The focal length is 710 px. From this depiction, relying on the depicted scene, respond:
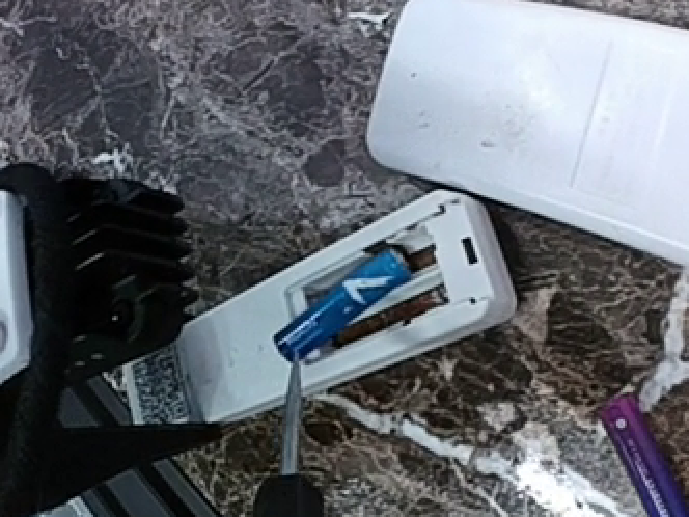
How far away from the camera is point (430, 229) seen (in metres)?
0.183

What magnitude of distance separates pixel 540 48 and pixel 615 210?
0.046 m

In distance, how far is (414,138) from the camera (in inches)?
7.50

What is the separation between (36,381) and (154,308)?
3.1 centimetres

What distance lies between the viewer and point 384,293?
7.47 inches

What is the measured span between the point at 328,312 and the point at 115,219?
0.260 ft

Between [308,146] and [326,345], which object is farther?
[308,146]

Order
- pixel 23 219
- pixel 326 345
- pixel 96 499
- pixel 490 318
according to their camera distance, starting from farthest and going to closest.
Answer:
pixel 96 499, pixel 326 345, pixel 490 318, pixel 23 219

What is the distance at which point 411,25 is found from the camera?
0.195m

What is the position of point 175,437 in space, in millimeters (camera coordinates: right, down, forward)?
(-51, 54, 207)

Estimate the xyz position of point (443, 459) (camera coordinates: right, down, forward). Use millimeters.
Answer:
(29, 57, 196)

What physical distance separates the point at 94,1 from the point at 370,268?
0.230m

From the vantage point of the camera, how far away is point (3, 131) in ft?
1.222

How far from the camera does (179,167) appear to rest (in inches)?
10.80

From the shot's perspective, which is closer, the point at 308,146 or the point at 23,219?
the point at 23,219

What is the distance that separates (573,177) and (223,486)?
164mm

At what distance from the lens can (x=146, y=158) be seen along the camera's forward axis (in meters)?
0.287

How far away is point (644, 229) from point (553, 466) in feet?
0.220

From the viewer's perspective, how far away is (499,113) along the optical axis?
176 millimetres

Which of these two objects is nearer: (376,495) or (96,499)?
(376,495)

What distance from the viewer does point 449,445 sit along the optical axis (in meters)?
0.195

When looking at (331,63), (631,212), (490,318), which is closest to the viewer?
(631,212)

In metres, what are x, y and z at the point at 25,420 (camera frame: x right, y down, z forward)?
(-0.049, 0.024, 0.099)
